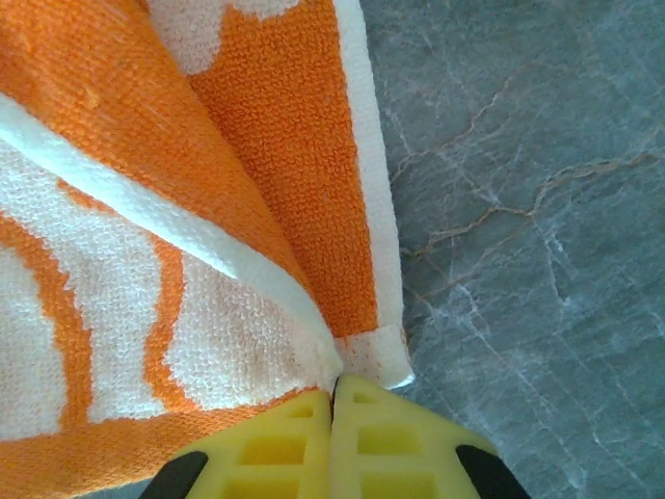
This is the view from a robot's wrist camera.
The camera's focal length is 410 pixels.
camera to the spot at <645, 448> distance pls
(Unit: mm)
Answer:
~100 mm
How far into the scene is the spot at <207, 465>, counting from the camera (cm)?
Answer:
~6.1 cm
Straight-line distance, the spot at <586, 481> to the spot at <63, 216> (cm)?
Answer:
~14.0 cm
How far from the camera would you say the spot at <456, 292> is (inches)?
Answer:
~3.8 in
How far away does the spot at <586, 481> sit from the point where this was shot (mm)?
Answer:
~102 mm
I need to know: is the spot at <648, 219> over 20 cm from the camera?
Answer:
no
